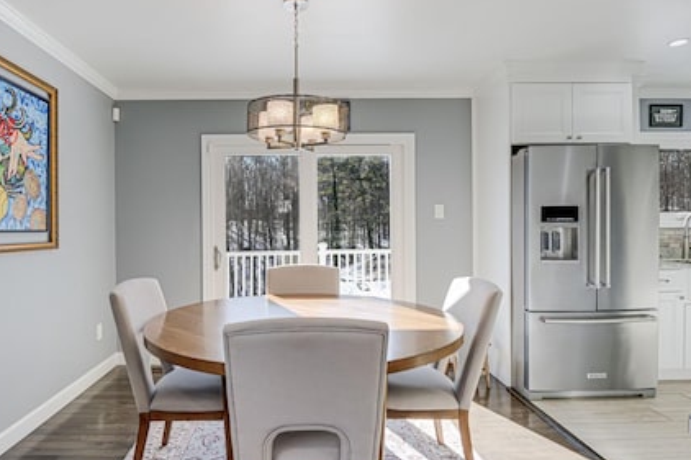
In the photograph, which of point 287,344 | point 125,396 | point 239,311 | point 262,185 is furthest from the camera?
point 262,185

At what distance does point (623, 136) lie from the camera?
4.00 metres

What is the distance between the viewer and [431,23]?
118 inches

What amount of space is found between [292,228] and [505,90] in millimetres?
1976

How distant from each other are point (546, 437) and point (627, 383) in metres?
1.11

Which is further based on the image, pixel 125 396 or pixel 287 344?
pixel 125 396

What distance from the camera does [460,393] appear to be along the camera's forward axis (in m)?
2.28

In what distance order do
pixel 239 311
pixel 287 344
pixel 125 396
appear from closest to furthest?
pixel 287 344 → pixel 239 311 → pixel 125 396

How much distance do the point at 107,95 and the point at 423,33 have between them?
2.53 metres

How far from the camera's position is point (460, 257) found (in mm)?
4492

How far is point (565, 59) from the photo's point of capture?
3.80m

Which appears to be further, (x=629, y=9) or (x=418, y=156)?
(x=418, y=156)

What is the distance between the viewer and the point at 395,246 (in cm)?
446

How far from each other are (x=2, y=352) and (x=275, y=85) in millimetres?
2690

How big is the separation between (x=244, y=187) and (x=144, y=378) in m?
2.48

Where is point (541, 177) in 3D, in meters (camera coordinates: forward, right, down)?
(3.68, 1.32, -0.36)

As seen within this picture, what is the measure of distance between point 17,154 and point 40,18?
2.53 ft

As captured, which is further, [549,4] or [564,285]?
[564,285]

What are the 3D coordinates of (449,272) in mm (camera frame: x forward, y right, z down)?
(4483, 861, 358)

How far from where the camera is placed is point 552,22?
121 inches

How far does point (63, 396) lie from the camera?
3200mm

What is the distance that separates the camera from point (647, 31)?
10.8 feet

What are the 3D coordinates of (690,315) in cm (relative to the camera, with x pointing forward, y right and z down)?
(411, 253, 63)
